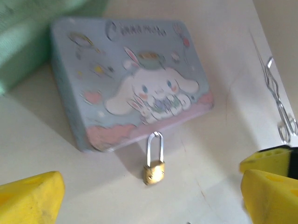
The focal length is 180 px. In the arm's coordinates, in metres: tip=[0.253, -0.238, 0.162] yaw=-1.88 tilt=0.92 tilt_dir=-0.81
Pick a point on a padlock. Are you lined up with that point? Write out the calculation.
Padlock: at (154, 171)
Going straight down, the gripper lands at: (85, 176)
Offset right in the picture ≈ 0.083 m
Offset up in the picture ≈ 0.006 m
Picture right, in the arm's axes = (cos(yaw), sin(yaw)) = (cos(-1.88), sin(-1.88)) = (-0.304, -0.953)
Picture up, in the arm's axes = (-sin(yaw), cos(yaw)) = (0.953, -0.304)
Move = offset right × picture right + offset up × picture up = 0.083 × (-0.304, -0.953) + 0.006 × (0.953, -0.304) = (-0.020, -0.081) m
Target = tip + move = (0.253, -0.238) + (-0.020, -0.081) = (0.233, -0.319) m
Length of the move = √((-0.020)² + (-0.081)²) = 0.083 m
Lined up (within 0.02 m)? 0.083 ≥ 0.02, so no
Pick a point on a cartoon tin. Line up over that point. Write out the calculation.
Cartoon tin: at (131, 79)
Going straight down, the gripper lands at: (85, 176)
Offset right in the picture ≈ 0.018 m
Offset up in the picture ≈ 0.094 m
Picture right, in the arm's axes = (cos(yaw), sin(yaw)) = (cos(-1.88), sin(-1.88)) = (-0.304, -0.953)
Picture up, in the arm's axes = (-sin(yaw), cos(yaw)) = (0.953, -0.304)
Move = offset right × picture right + offset up × picture up = 0.018 × (-0.304, -0.953) + 0.094 × (0.953, -0.304) = (0.084, -0.046) m
Target = tip + move = (0.253, -0.238) + (0.084, -0.046) = (0.337, -0.284) m
Length of the move = √(0.084² + (-0.046)²) = 0.096 m
Already lined up (within 0.02 m)? 0.096 ≥ 0.02, so no
